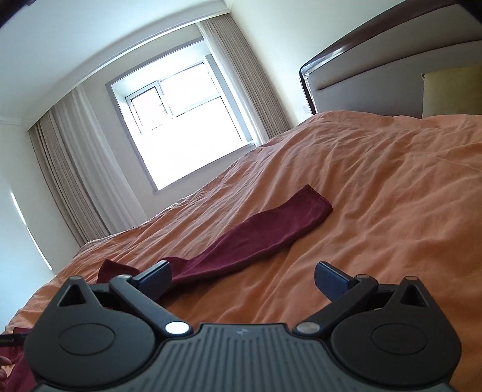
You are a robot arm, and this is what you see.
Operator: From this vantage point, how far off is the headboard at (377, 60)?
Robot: 0.76 meters.
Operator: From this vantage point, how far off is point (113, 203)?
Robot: 2.46 meters.
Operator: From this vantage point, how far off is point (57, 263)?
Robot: 1.85 meters.
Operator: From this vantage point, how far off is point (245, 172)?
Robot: 0.65 meters.
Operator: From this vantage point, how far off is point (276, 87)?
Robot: 2.37 meters.
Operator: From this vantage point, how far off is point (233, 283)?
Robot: 0.25 meters.
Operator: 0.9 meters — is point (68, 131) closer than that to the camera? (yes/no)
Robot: No.
